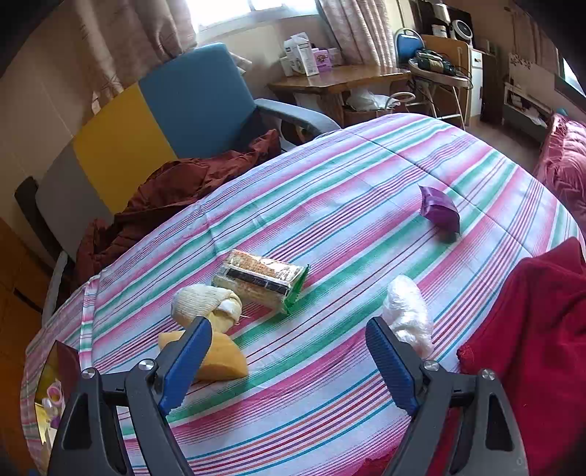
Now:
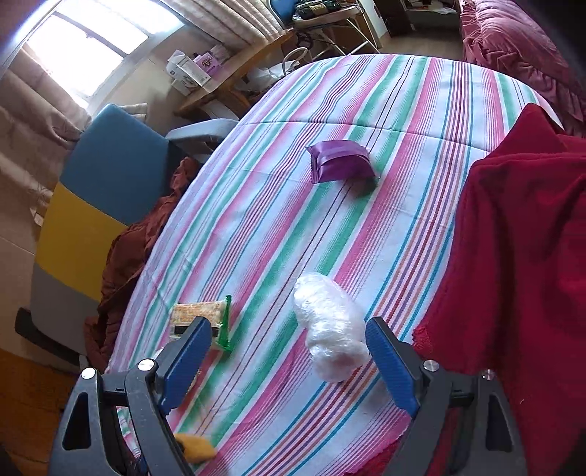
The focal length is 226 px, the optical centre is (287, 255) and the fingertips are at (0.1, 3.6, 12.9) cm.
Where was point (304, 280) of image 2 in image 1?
[403, 279]
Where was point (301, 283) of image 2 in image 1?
[400, 280]
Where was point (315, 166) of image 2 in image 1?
[424, 202]
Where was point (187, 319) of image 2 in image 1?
[251, 268]
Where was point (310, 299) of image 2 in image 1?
[406, 294]
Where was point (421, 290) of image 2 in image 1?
[467, 323]
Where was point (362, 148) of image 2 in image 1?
[455, 208]
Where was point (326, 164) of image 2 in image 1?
[433, 206]
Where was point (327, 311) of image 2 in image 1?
[419, 307]
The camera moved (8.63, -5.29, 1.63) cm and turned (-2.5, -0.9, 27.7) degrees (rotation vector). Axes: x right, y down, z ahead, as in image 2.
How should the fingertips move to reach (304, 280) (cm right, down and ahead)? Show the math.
Match in image 1: (403, 279)
Lens distortion: too large to triangulate
Depth by eye ≈ 15.5 cm
Right of the camera = (x - centre x) × depth / focal length = (304 - 287) × 15.5 / 226 = 1.2 cm
Down from the camera = (y - centre y) × depth / focal length = (280 - 255) × 15.5 / 226 = 1.7 cm
Offset = (right, down, depth) - fingertips = (1.2, 1.7, 15.5) - (0.1, 3.6, 12.9) = (1.1, -1.9, 2.6) cm
If I closed now, would that point be between the fingertips? no
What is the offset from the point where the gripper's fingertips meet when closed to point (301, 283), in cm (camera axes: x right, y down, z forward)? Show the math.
Match in image 1: (400, 280)
Lens distortion: too large to triangulate
Depth by eye ≈ 15.6 cm
Right of the camera = (x - centre x) × depth / focal length = (301 - 287) × 15.6 / 226 = 1.0 cm
Down from the camera = (y - centre y) × depth / focal length = (283 - 255) × 15.6 / 226 = 1.9 cm
Offset = (right, down, depth) - fingertips = (1.0, 1.9, 15.6) - (0.1, 3.6, 12.9) = (0.9, -1.7, 2.7) cm
If I closed now, would that point be between the fingertips? no
